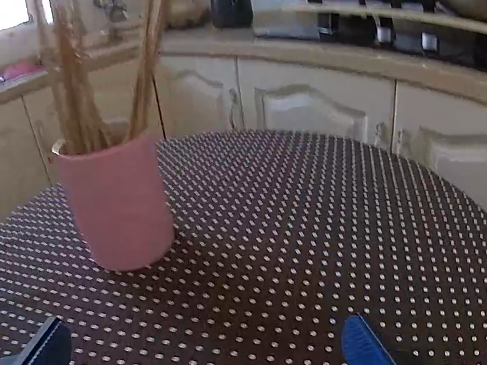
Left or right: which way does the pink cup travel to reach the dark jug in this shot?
right
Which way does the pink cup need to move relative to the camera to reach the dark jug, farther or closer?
farther
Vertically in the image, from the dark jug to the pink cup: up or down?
down
